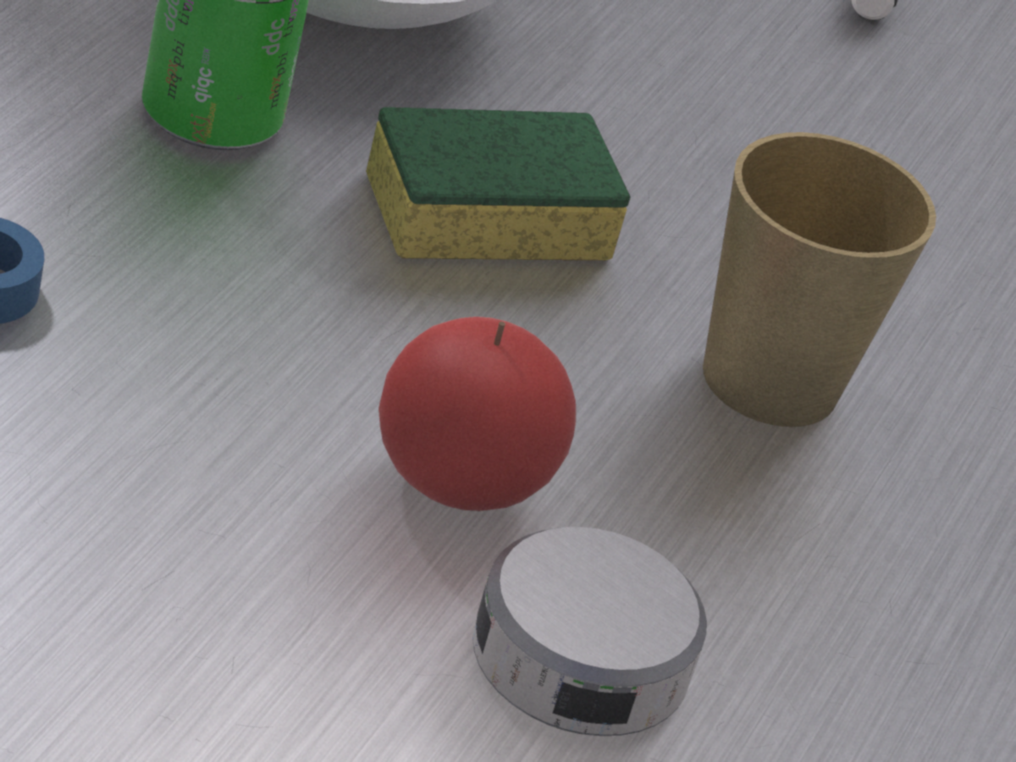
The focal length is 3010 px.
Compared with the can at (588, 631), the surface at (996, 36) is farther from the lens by 1.6 ft.
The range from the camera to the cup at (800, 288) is 4.1 ft.
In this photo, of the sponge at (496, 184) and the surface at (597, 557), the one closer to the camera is the surface at (597, 557).
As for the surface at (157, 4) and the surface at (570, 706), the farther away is the surface at (157, 4).
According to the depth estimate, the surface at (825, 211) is 4.3 ft from the camera.
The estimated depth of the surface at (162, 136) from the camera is 4.5 ft.
